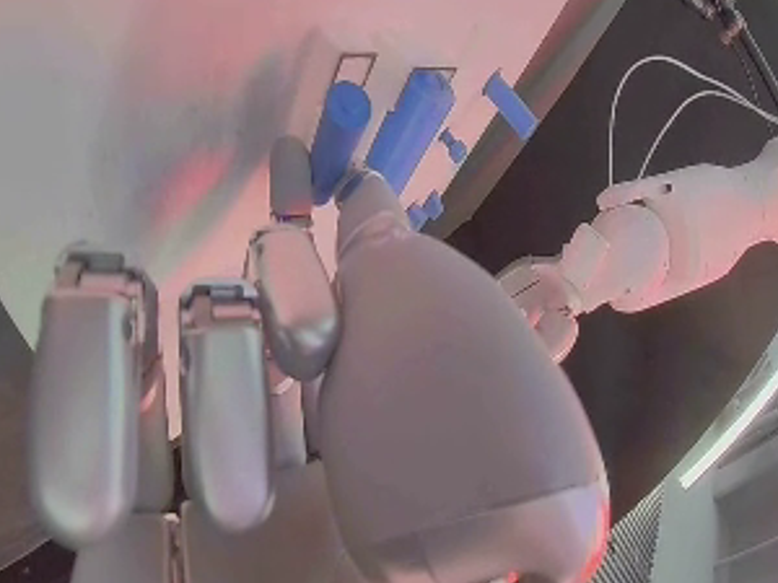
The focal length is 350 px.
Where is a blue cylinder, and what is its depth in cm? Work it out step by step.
Pixel: (426, 97)
Opposite edges: (387, 114), (431, 141)
Span in the image = sqrt((431 - 387)**2 + (141 - 114)**2) = 52 px
Real span ~ 2.1 cm
Depth = focal length * real span / span in the image = 350 * 2.1 / 52 = 14.1 cm
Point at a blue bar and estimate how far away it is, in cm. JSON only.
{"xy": [517, 115], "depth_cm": 22.1}
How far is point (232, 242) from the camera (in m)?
0.156
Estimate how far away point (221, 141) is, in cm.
11.0
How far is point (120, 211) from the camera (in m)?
0.095
